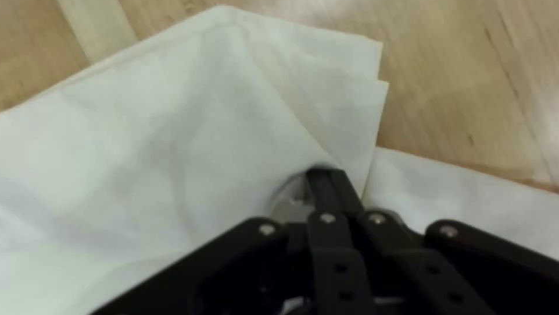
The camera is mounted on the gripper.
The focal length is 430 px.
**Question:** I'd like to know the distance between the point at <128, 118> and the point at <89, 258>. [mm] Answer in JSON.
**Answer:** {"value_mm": 69}

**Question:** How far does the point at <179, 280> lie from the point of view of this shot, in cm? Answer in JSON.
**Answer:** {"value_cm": 9.6}

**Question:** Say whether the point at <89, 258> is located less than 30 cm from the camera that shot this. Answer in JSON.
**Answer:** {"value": true}

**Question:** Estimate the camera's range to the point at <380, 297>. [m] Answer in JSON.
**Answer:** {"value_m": 0.103}

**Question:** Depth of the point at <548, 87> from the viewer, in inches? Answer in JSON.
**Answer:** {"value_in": 6.9}

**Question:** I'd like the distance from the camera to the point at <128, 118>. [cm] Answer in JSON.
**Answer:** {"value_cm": 18.7}

